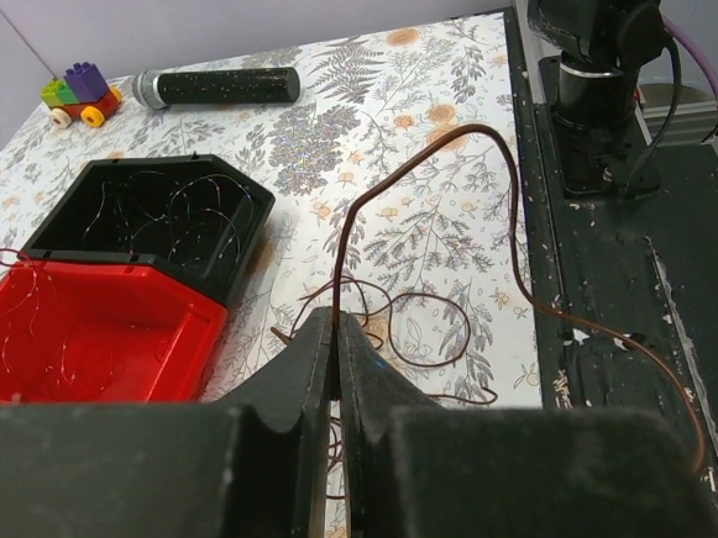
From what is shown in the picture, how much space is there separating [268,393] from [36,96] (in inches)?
35.81

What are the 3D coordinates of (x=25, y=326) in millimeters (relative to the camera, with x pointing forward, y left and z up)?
(384, 274, -47)

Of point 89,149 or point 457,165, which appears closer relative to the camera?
point 457,165

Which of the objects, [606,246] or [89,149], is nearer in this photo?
[606,246]

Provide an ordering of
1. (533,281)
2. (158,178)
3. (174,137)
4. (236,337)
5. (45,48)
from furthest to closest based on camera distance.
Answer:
(45,48), (174,137), (158,178), (236,337), (533,281)

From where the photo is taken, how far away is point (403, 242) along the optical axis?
0.409 meters

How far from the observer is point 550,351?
32.9cm

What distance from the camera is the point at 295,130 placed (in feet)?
1.777

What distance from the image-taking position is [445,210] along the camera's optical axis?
1.379 feet

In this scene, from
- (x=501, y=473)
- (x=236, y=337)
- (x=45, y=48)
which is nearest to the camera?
(x=501, y=473)

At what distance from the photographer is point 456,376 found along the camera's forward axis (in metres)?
0.329

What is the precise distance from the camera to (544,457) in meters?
0.032

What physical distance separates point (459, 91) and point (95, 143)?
47.1 centimetres

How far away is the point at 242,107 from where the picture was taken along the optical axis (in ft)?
1.951

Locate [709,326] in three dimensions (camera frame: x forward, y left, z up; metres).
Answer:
(0.313, -0.222, -0.036)

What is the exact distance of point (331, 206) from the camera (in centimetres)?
45.3

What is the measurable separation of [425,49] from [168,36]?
0.404m

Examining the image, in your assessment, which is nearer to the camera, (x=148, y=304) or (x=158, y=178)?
(x=148, y=304)

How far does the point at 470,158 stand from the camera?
451 mm

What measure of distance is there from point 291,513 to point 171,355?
0.307 metres

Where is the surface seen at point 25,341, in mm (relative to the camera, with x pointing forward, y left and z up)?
(385, 274, -60)

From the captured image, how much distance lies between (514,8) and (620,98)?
26.8 cm

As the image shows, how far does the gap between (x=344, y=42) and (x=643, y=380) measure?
534mm
